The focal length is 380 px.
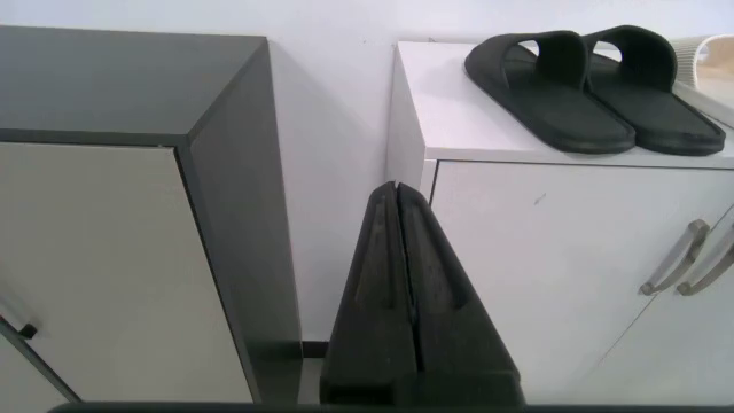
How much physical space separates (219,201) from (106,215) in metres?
0.085

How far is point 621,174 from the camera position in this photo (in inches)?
10.76

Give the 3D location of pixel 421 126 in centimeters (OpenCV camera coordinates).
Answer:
(4.2, -6.5, 28.5)

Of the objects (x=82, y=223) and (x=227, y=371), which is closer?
(x=82, y=223)

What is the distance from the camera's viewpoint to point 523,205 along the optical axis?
288 millimetres

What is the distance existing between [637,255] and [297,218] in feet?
1.543

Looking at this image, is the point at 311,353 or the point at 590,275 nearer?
the point at 590,275

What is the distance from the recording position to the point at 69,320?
362mm

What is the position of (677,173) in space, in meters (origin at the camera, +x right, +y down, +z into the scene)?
(0.229, -0.028, 0.274)

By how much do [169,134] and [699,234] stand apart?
1.377 feet

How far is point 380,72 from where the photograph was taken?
498mm

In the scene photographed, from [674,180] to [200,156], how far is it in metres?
0.359

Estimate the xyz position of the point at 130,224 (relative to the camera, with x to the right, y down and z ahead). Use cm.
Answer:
(-18.5, 1.0, 29.4)

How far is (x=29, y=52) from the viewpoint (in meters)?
0.382

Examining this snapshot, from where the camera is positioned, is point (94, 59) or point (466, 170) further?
point (94, 59)

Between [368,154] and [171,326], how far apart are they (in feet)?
1.124

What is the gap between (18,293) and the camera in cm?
33.9

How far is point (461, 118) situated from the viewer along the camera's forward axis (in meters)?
0.298

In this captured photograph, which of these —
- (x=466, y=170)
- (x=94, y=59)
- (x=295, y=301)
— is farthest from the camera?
(x=295, y=301)

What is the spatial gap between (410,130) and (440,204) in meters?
0.085

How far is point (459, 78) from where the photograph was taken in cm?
37.0

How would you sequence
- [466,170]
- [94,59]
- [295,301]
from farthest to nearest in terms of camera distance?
[295,301] > [94,59] > [466,170]

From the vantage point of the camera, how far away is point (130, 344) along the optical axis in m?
0.385
